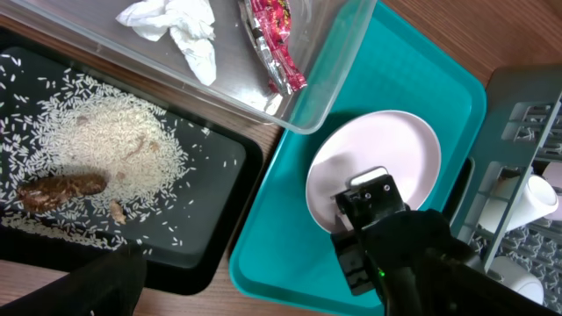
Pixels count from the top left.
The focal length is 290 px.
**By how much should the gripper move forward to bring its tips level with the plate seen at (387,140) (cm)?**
about 28.9 cm

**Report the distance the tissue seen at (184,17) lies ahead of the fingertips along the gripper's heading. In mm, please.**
about 213 mm

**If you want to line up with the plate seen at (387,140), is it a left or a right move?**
right

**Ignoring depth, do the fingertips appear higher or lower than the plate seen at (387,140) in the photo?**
lower

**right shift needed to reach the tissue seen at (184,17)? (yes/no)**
no

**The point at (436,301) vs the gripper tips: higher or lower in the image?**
lower

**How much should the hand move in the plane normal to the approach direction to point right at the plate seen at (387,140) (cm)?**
right by 14.3 cm, down by 7.5 cm

